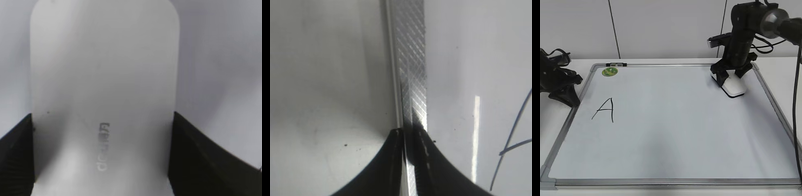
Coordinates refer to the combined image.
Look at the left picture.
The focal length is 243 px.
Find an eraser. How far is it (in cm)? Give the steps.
Location: (104, 96)
Edges: (32, 96), (175, 96)
Size in pixels = 175 − 32 = 143 px
Physical size ≈ 6.0 cm
Depth = focal length × physical size / size in pixels = 243 × 6.0 / 143 = 10.2 cm
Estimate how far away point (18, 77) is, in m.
0.13
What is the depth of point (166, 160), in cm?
10.9
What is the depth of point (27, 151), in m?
0.10
